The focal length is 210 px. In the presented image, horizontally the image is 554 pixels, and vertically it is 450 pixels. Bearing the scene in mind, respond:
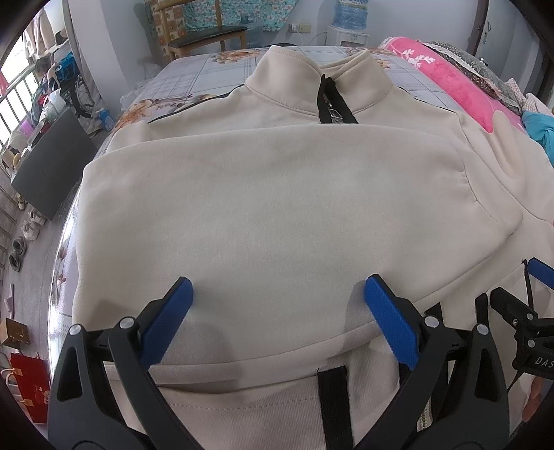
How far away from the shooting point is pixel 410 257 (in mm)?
105

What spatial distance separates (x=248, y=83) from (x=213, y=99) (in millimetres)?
40

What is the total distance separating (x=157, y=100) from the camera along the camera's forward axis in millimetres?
237

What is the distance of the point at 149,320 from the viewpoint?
6.3 centimetres

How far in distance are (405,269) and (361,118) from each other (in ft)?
0.503

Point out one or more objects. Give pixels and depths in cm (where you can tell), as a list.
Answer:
- dark board (52, 170)
- floral bedsheet (207, 76): 27.0 cm
- large cream zip-up jacket (270, 215): 12.8 cm
- wooden chair (204, 37)

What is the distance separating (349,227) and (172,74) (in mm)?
412

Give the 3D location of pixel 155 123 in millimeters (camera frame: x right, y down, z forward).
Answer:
(-123, -98, 171)

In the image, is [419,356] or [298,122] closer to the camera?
[419,356]

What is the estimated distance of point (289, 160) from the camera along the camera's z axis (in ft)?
0.467

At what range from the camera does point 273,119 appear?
18.0 cm

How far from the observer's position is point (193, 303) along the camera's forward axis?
99mm

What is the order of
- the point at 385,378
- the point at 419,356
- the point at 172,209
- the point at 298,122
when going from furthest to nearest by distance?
the point at 298,122 > the point at 172,209 > the point at 385,378 > the point at 419,356

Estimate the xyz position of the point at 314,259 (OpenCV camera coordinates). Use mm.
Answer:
(19, 20, 108)

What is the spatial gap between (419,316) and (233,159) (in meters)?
0.147

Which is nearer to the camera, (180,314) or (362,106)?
(180,314)

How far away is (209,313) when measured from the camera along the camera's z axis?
0.316 ft

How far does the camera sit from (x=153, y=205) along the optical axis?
12.2cm
